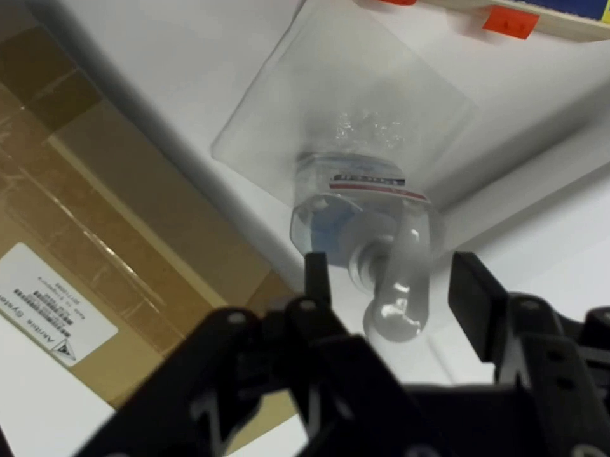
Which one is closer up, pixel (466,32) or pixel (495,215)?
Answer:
pixel (495,215)
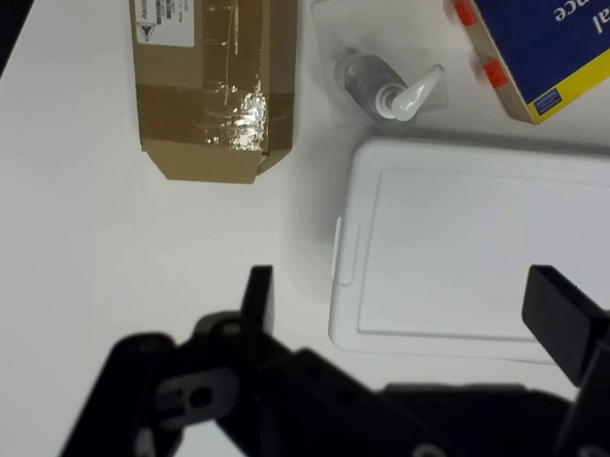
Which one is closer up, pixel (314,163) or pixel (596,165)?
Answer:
pixel (596,165)
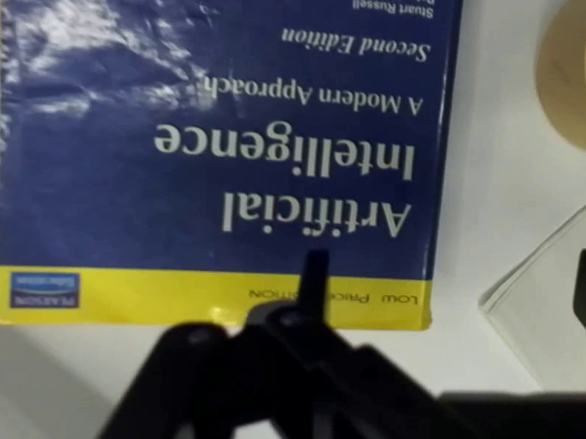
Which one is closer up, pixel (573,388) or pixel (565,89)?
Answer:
pixel (565,89)
